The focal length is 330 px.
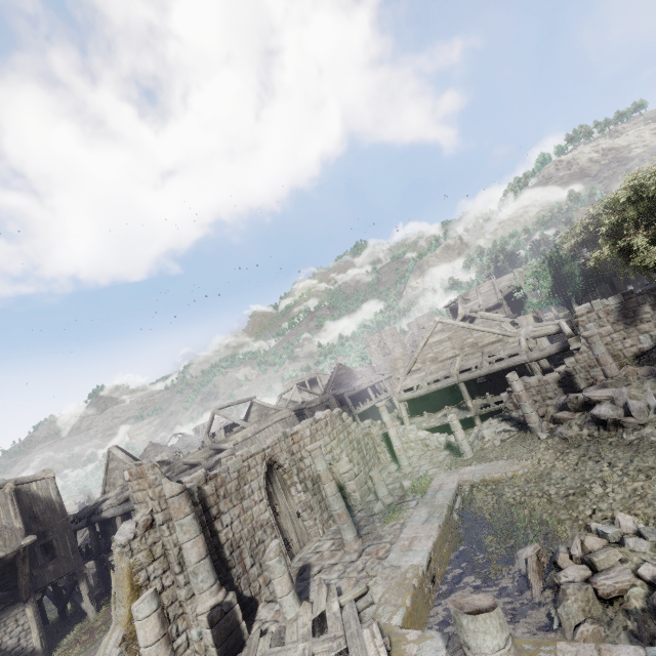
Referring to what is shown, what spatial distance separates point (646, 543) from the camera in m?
7.41

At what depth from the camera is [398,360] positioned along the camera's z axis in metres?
55.6

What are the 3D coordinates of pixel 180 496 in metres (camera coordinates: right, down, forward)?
(-4.46, 5.12, 9.95)

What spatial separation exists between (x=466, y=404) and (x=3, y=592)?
2567 centimetres

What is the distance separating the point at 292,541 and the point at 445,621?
23.9 feet

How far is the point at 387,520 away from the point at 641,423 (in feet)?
31.0

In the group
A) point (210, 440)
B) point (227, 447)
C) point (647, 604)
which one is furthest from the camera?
point (210, 440)

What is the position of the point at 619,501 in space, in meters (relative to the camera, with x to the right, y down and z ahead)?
(7.95, 4.74, 8.95)

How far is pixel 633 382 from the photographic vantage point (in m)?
12.6

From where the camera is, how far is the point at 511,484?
12.2m

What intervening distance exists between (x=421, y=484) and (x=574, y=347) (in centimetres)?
1012

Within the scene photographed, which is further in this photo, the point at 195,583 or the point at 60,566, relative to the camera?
the point at 60,566

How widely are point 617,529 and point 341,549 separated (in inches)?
340

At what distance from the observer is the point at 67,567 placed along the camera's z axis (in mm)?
17703

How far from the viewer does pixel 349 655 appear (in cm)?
699

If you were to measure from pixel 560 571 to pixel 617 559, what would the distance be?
1257mm

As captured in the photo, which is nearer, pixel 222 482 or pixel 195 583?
pixel 195 583

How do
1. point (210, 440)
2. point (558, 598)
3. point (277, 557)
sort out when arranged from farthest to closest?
1. point (210, 440)
2. point (277, 557)
3. point (558, 598)

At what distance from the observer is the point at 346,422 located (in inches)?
775

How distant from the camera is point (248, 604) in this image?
10875 mm

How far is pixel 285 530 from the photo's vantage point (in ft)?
44.2

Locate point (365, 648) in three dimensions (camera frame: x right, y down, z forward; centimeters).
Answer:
(79, 677, 694)

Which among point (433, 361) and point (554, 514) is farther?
point (433, 361)
